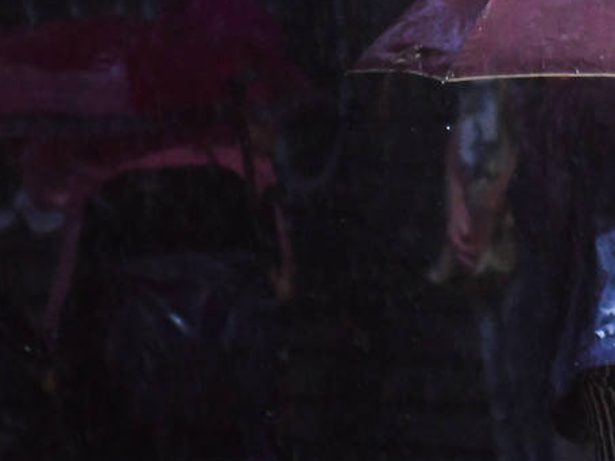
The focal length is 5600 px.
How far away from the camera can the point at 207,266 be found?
1657cm

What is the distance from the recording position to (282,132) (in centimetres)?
2127

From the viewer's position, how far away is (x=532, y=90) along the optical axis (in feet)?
53.8

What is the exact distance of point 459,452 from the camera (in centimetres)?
2046

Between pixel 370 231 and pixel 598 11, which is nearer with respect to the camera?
pixel 598 11

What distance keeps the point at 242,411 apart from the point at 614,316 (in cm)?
383

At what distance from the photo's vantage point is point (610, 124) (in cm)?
1319

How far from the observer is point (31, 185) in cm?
1791

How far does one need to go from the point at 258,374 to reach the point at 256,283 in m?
0.27

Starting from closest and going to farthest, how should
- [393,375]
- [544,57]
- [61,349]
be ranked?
[544,57] < [61,349] < [393,375]

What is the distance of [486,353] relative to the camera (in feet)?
61.8

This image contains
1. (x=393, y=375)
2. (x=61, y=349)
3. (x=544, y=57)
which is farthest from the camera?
(x=393, y=375)

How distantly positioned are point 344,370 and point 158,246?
4.60m

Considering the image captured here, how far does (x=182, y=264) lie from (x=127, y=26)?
1.07m

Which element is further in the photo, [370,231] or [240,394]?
[370,231]

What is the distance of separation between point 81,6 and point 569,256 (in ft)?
32.0

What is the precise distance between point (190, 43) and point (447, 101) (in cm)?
324

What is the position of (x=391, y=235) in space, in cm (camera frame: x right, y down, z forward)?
(31, 2, 2077)

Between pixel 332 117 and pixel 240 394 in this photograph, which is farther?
pixel 332 117

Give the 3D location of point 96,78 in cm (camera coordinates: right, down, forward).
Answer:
(-64, -46, 1691)

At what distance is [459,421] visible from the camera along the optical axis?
20430mm

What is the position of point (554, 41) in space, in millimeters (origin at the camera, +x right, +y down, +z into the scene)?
(560, -429, 12677)

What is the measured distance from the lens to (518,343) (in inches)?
716
